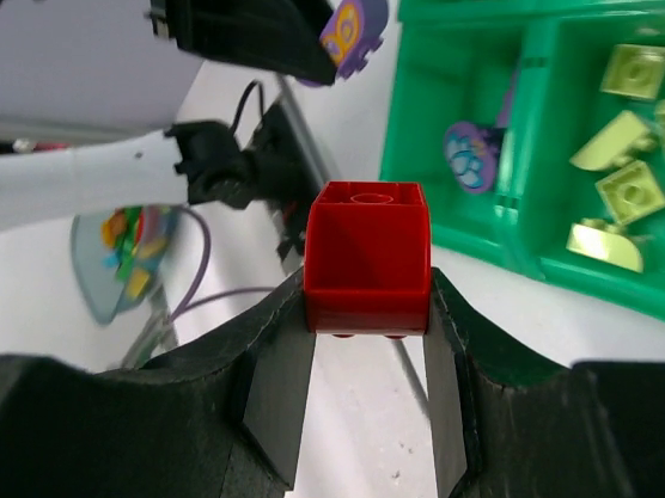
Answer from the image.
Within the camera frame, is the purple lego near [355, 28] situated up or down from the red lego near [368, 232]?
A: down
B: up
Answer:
B
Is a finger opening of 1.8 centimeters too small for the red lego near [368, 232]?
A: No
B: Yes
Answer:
B
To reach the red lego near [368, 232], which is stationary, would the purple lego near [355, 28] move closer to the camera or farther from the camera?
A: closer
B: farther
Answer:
A
